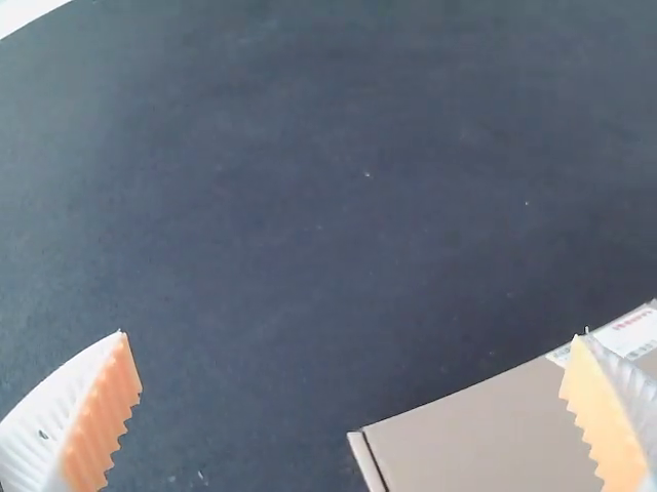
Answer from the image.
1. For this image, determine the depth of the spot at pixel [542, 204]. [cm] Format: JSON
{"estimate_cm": 40.1}
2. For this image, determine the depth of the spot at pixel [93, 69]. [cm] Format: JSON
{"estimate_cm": 50.1}
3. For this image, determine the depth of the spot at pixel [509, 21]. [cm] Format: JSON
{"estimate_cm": 51.2}
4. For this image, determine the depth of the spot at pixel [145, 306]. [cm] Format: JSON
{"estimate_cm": 37.1}
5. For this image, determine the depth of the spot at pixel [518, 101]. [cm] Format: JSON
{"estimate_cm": 45.3}
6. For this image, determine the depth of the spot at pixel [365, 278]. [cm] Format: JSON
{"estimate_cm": 37.6}
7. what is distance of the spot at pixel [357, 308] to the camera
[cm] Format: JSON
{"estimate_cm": 36.6}
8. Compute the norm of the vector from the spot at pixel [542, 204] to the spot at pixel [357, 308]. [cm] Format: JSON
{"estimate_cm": 15.9}
